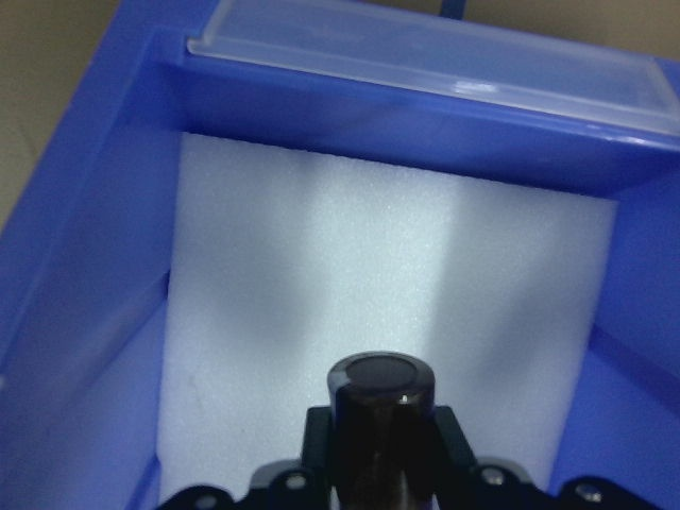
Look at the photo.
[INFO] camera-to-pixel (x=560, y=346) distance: 9 inches.
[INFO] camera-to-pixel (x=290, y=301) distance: 8 inches.
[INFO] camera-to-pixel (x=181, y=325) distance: 8 inches.
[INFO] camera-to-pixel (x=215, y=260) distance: 8 inches.
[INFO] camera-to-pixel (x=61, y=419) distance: 4 inches.
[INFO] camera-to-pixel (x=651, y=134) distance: 6 inches.
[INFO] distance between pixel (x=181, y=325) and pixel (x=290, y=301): 2 inches.
